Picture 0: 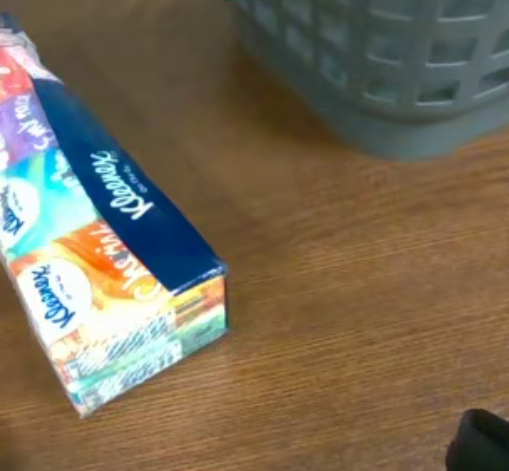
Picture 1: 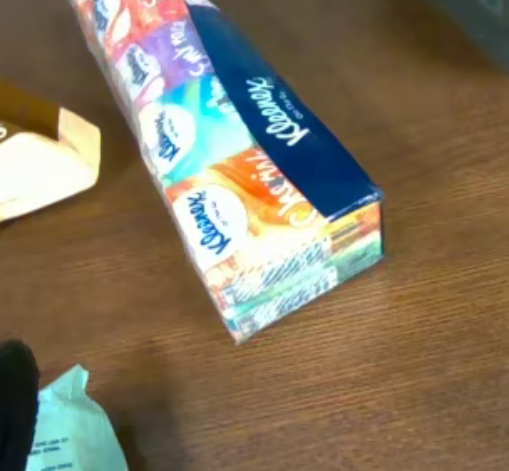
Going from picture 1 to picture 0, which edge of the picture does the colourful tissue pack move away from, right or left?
right
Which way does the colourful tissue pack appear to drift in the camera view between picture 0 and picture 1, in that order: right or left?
right
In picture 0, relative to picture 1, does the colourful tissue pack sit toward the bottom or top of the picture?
bottom
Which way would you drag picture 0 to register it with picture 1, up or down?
up
